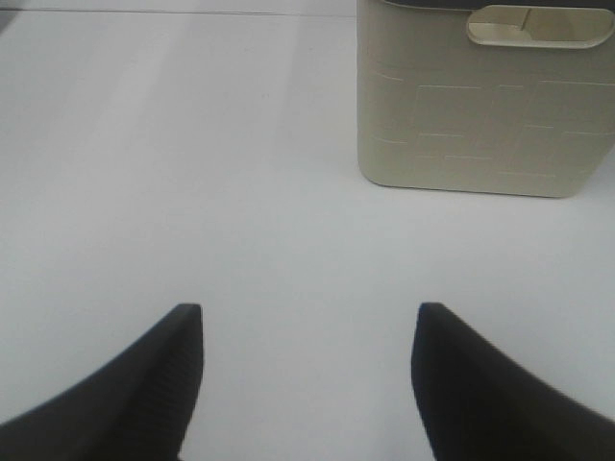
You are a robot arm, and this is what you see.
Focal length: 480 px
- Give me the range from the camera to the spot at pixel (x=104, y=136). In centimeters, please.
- About 52.2 centimeters.
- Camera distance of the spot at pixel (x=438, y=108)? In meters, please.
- About 0.387 meters.
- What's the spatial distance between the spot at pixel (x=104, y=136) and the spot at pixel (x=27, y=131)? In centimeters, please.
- About 8.5 centimeters.
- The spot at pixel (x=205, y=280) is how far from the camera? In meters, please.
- About 0.412 meters.
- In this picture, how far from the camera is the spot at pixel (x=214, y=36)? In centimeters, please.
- About 65.0 centimeters.
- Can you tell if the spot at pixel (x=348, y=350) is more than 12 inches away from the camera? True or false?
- True.
